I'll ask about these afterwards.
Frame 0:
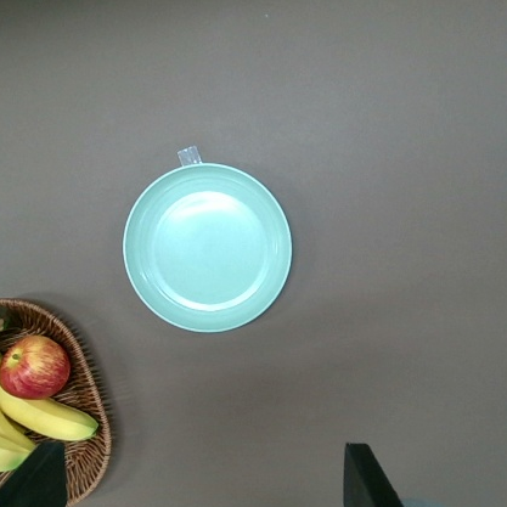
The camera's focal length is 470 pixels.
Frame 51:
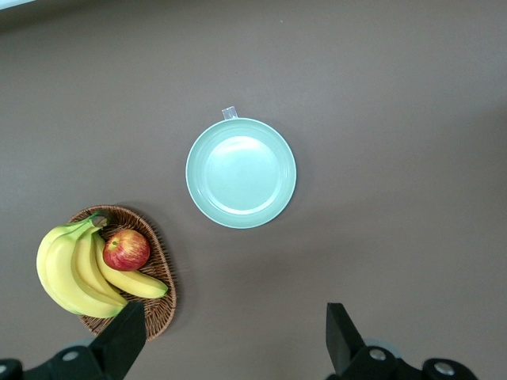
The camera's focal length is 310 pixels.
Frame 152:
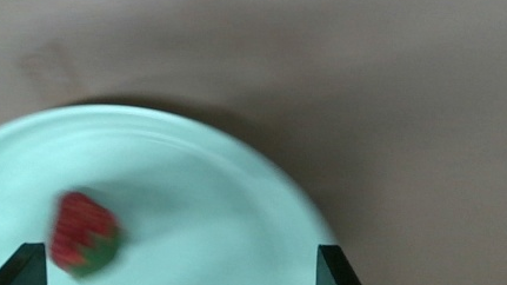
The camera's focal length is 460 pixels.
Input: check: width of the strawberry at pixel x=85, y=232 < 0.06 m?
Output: Yes.
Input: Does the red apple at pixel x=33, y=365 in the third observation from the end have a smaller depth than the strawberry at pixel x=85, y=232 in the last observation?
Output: No.
